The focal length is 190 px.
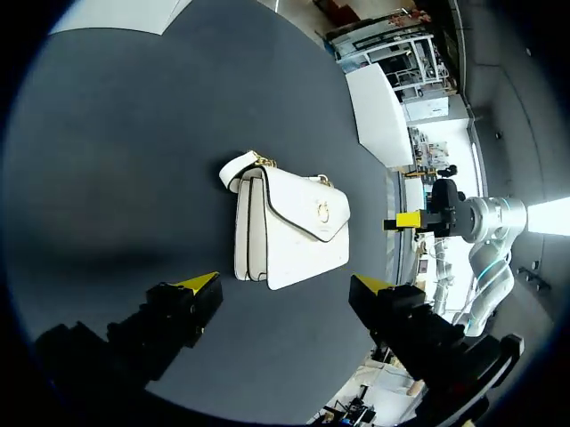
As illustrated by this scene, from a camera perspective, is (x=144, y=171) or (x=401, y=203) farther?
(x=401, y=203)

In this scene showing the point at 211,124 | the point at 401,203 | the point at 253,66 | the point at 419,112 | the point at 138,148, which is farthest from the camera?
the point at 419,112

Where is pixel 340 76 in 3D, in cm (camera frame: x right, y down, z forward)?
(20.3, -49.5, 53.2)

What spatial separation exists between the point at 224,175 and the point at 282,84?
243 mm

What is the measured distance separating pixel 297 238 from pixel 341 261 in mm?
131

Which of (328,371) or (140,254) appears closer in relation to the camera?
(140,254)

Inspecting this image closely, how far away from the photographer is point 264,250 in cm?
19.1

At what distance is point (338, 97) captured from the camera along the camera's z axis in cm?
48.7

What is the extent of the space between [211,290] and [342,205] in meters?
0.273

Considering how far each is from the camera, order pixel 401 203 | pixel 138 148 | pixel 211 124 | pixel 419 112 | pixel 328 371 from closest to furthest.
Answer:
pixel 138 148, pixel 211 124, pixel 328 371, pixel 401 203, pixel 419 112

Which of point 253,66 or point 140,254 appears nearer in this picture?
point 140,254

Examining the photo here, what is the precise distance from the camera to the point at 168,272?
0.543 feet

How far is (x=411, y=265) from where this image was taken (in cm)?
165.0

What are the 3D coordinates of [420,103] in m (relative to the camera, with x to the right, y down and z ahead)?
(3.032, -2.422, 2.845)

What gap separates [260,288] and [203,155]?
0.194 metres

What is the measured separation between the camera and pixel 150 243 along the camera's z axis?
154 millimetres

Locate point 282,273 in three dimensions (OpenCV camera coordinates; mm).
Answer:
(-2, 68, 202)

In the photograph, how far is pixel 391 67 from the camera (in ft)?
7.595

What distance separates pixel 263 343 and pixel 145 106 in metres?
0.368

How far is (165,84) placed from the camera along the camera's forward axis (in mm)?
156

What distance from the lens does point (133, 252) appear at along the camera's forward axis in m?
0.139

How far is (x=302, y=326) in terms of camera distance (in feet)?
1.039

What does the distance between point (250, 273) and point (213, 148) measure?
0.156 metres
